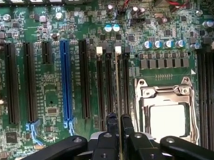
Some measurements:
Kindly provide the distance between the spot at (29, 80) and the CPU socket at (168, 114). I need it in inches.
6.5
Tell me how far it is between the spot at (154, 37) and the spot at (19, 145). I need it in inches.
8.0
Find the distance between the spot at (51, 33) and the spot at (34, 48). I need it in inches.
1.0
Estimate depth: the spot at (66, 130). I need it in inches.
8.6
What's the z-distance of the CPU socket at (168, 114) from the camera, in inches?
8.8
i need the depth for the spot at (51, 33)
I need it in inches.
8.2
